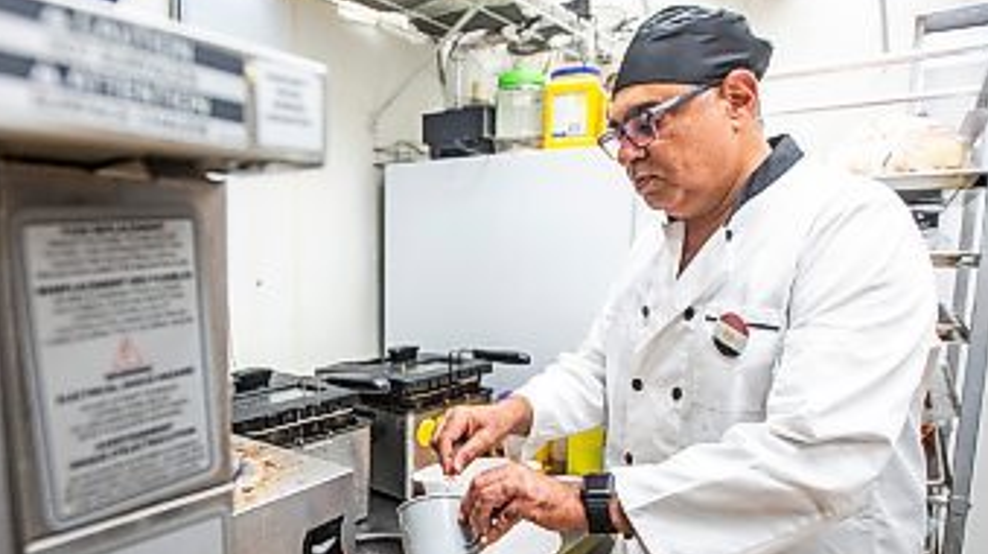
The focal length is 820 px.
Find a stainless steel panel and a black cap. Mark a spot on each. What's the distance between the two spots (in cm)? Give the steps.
Stainless steel panel: pixel (45, 374), depth ≈ 49.7 cm
Black cap: pixel (692, 48), depth ≈ 110.6 cm
Difference across the image ≈ 75.7 cm
Depth difference = 110.6 − 49.7 = 60.9 cm
Distance = √(difference across the image² + depth difference²) = √(75.7² + 60.9²) = 97.2 cm
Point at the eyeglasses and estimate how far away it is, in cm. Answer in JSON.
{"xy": [645, 123], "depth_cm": 113.9}
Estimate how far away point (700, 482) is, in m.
0.97
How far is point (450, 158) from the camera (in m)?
1.93
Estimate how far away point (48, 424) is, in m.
0.50
